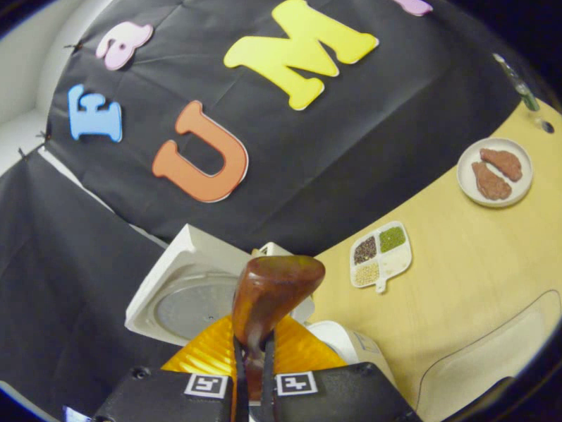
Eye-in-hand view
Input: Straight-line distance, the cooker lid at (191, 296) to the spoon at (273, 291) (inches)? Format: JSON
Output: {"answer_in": 8.0}
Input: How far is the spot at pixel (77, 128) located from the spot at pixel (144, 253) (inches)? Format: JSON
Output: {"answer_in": 26.7}
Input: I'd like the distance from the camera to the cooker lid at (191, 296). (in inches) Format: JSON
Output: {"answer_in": 9.1}
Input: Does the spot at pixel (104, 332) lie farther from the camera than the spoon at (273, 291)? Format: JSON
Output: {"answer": true}
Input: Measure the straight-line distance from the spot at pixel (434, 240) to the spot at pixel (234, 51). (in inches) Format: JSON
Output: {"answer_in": 29.7}
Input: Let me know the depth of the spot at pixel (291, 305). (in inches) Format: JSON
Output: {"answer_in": 3.2}
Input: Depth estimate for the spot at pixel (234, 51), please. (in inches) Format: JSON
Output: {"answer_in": 19.2}
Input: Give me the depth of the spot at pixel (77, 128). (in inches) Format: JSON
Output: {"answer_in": 22.8}
